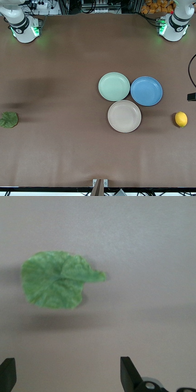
Relative to the hand, does the lettuce at [53, 282] fall on the left or right?
=> left
Which way, up or down in the wrist camera picture, should the jaws move so they point straight at the lettuce at [53, 282]?
=> up
How much approach distance remains between the fingertips and the lettuce at [53, 282]? Answer in centimetres. A rough figure will do.
=> 17
